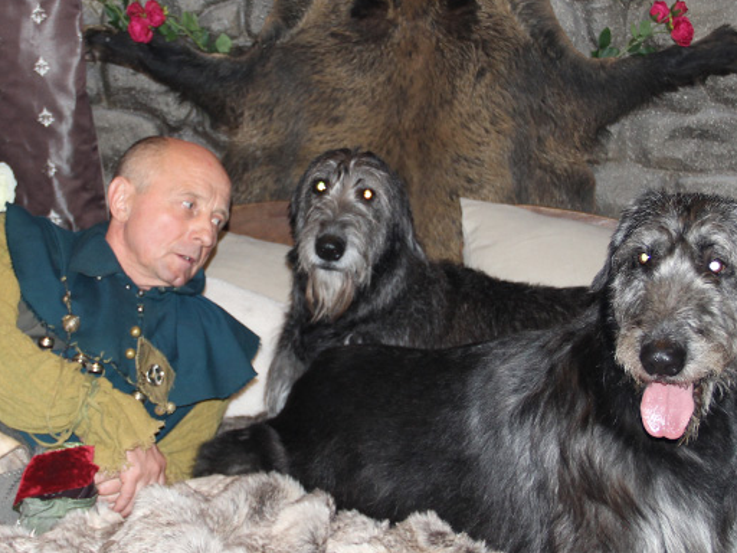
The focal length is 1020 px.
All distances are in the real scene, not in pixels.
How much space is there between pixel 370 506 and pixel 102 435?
2.34 feet

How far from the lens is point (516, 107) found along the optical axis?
411 cm

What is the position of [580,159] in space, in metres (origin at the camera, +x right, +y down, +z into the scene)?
(0.85, -0.47, 4.15)

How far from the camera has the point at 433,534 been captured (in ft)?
7.97

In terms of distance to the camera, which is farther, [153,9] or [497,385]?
[153,9]

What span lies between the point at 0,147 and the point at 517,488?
2.80 m

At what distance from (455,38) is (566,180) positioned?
0.72 m

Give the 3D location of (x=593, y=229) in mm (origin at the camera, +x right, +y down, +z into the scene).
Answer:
(815, -168, 3724)

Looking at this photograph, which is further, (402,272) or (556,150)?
(556,150)

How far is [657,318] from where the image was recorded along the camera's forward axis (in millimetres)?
2032

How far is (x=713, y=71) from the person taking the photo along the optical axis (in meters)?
4.01

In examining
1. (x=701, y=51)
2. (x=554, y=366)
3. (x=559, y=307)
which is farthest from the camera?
(x=701, y=51)

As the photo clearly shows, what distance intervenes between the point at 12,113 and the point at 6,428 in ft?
6.50

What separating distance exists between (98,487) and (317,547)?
22.9 inches

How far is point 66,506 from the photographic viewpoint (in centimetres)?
244

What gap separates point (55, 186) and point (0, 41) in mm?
617

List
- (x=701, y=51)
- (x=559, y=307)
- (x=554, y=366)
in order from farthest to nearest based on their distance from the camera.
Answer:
(x=701, y=51), (x=559, y=307), (x=554, y=366)

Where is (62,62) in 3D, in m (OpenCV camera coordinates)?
(-1.24, -0.87, 4.13)

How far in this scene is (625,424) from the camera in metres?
2.18

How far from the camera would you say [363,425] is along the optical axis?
270cm

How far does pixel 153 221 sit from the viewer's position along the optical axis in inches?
110

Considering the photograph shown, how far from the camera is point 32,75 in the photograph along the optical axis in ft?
13.6

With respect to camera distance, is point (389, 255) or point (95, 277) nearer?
point (95, 277)
